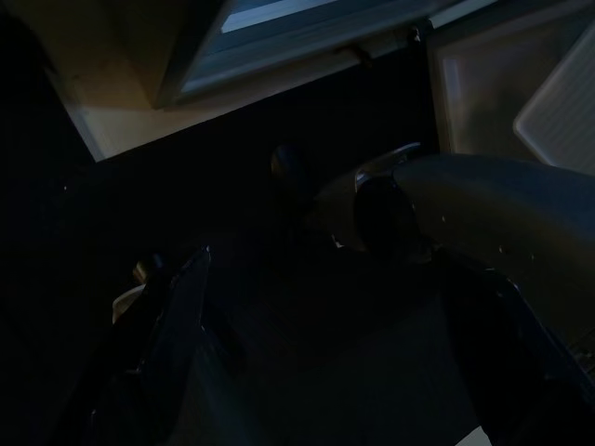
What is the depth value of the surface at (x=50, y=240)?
0.517 meters
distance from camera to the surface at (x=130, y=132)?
0.553 meters
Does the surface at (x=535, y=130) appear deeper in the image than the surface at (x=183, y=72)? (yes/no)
yes
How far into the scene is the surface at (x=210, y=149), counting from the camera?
0.601 meters
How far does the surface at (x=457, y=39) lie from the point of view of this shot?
0.635 meters
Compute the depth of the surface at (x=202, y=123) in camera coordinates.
0.594 meters
